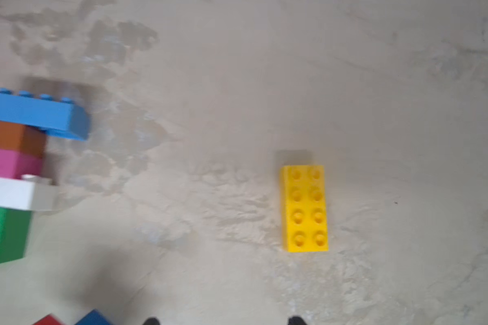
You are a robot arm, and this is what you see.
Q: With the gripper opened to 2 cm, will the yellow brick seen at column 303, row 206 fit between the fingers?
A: no
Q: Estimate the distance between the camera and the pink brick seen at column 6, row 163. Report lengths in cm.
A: 20.3 cm
